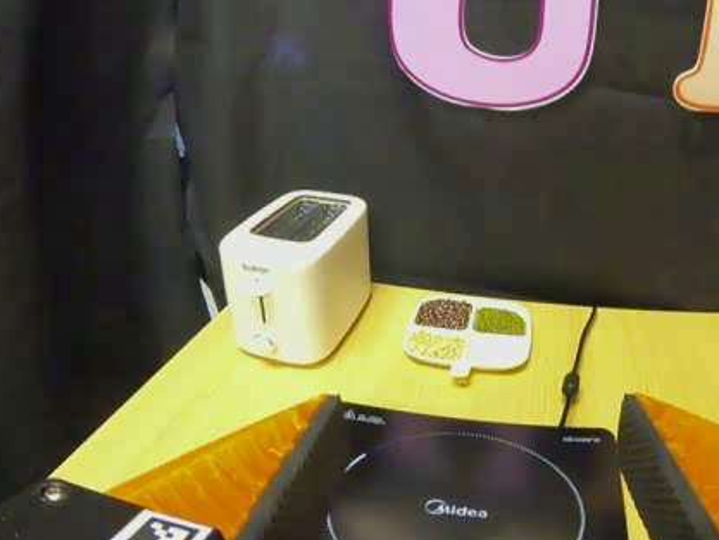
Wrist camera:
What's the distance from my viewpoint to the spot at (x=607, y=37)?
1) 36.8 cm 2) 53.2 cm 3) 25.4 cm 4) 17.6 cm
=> 2
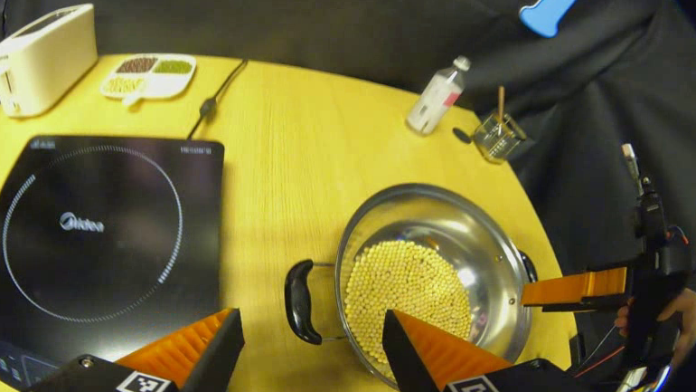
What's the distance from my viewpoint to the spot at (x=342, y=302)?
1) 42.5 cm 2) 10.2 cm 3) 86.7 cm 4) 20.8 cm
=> 4
